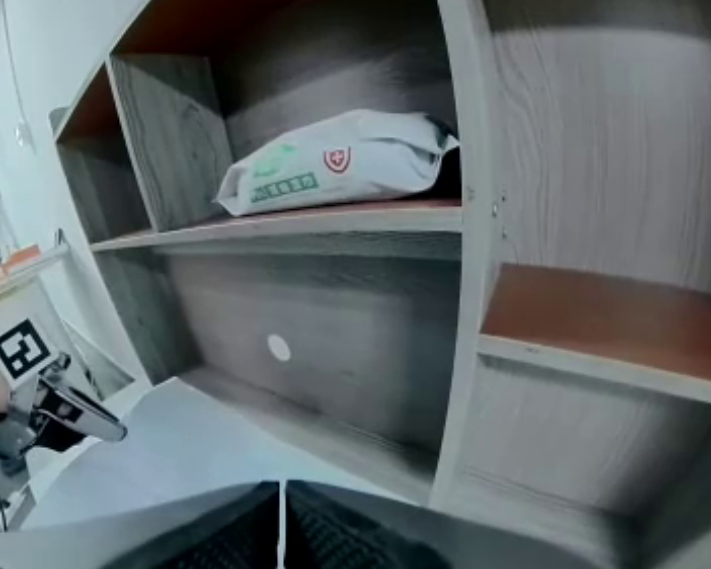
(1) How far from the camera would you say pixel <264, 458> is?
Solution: about 39.6cm
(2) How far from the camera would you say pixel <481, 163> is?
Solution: about 13.7cm
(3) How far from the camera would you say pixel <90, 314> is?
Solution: about 120.8cm
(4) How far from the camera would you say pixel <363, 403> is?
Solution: about 42.8cm
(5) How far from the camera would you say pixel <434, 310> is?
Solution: about 32.2cm
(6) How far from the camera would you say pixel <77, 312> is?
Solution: about 140.2cm
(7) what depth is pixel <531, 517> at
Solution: about 30.6cm
